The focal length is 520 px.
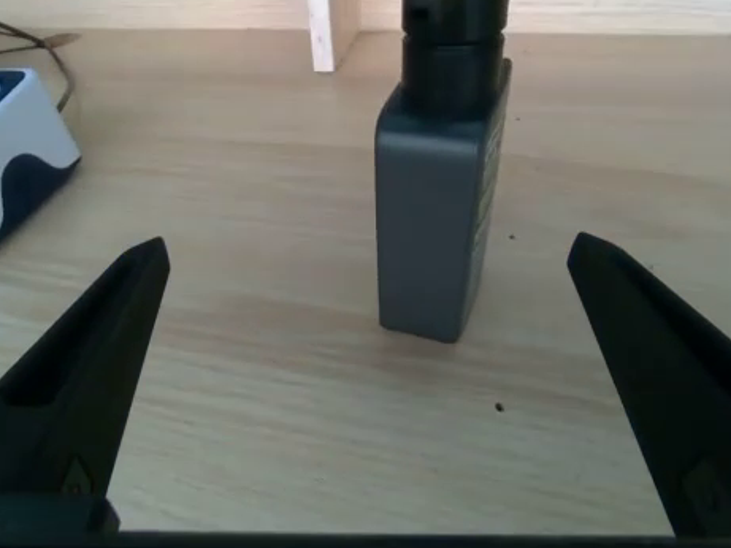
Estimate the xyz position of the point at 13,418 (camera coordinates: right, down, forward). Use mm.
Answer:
(-48, 20, 68)

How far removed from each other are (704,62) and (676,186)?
0.158 m

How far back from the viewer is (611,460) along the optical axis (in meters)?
0.190

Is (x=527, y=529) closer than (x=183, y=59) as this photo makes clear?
Yes

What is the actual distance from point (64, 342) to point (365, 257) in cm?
20.3

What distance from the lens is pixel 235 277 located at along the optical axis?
273 millimetres

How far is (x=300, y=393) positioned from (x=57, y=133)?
0.830ft

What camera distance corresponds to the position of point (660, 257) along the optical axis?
0.267m

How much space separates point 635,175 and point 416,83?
8.34 inches

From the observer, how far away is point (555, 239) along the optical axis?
11.01 inches

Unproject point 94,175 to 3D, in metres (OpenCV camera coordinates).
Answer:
(-0.191, -0.070, 0.356)

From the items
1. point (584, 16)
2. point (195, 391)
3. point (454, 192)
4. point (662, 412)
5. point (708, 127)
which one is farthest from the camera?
point (584, 16)

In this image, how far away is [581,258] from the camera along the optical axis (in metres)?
0.119

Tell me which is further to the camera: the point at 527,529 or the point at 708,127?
the point at 708,127

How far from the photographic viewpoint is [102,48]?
520mm

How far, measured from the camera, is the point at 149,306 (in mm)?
105

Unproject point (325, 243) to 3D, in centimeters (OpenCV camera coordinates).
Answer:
(-2.2, -1.7, 28.9)

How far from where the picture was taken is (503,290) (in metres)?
0.254

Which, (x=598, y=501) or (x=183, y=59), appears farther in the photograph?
(x=183, y=59)

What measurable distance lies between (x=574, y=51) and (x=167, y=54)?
36.7 centimetres

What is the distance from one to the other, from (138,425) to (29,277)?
5.29 inches

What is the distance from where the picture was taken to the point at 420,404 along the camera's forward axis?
0.210m

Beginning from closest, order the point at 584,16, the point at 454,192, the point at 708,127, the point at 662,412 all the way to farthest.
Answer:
the point at 662,412
the point at 454,192
the point at 708,127
the point at 584,16
